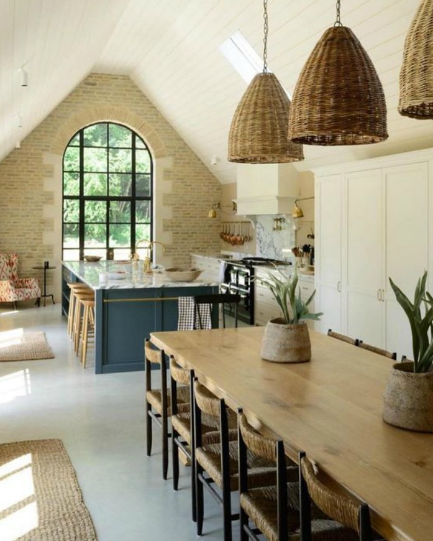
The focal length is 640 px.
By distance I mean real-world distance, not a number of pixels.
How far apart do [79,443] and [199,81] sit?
270 inches

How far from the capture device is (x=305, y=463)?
2039 mm

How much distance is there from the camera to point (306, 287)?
827cm

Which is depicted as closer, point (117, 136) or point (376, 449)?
point (376, 449)

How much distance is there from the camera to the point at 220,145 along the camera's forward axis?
38.6 feet

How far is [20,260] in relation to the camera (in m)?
12.2

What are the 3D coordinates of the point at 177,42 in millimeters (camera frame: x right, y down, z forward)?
(-568, -3303, 9240)

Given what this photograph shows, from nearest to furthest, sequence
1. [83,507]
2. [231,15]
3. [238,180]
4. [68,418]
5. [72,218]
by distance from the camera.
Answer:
[83,507], [68,418], [231,15], [238,180], [72,218]

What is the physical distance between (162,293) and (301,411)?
4523 millimetres

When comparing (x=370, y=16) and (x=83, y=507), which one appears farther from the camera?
(x=370, y=16)

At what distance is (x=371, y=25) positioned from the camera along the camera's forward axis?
5.77 m

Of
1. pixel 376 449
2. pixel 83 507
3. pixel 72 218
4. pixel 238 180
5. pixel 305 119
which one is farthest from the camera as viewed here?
pixel 72 218

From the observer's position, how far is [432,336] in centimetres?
248

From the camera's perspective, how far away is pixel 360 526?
5.72 ft

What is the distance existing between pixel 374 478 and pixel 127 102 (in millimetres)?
11672

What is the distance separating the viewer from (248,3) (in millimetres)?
7052

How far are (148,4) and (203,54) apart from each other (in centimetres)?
113

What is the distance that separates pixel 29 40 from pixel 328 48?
9.13ft

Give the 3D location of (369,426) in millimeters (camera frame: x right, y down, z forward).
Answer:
(584, 597, 2428)

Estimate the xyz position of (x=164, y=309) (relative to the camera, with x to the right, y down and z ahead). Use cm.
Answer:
(-58, 44, 706)

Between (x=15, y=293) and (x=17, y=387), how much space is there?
5.45 m

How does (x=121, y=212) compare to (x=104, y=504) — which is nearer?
(x=104, y=504)

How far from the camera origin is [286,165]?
9637 millimetres
